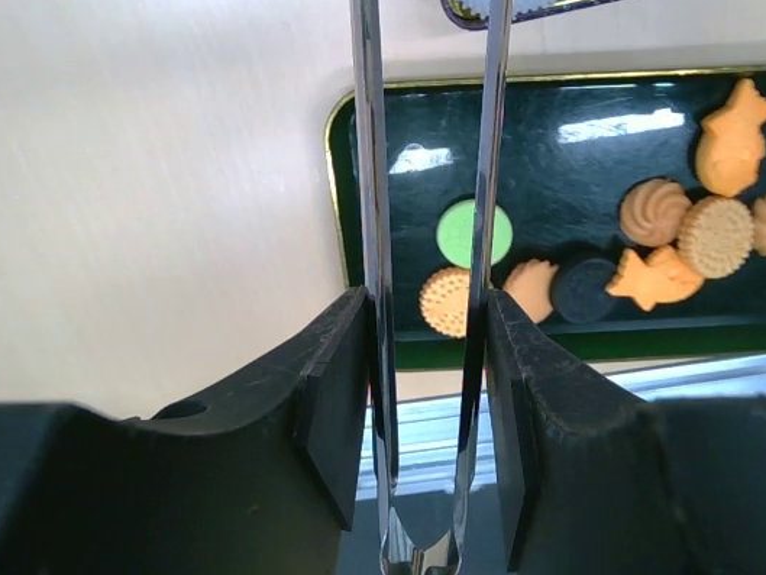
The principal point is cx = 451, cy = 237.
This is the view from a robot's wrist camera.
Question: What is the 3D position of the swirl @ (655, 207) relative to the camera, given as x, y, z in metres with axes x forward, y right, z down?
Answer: (0.324, 0.117, -0.017)

